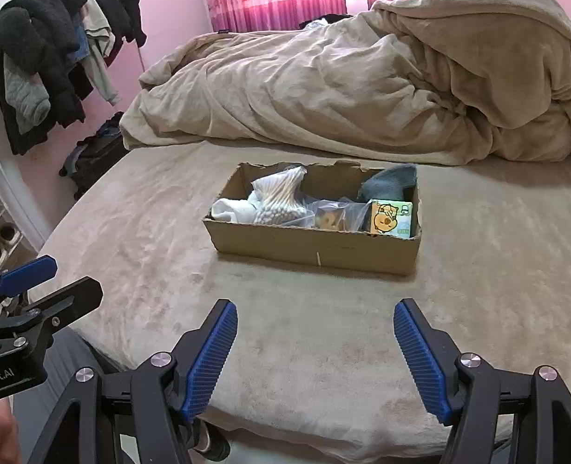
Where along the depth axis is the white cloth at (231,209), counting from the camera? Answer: 0.348 meters
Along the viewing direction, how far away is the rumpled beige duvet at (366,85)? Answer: 0.436 meters
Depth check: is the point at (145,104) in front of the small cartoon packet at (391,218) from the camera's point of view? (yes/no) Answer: no
